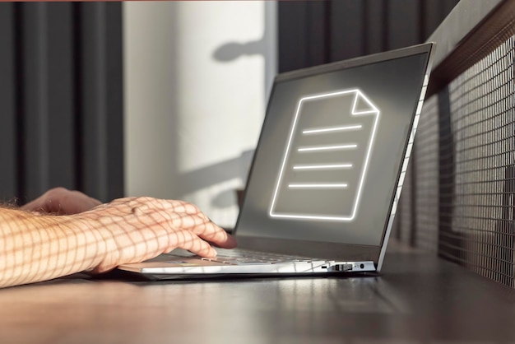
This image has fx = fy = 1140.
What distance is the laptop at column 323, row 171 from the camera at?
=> 107.2 cm.
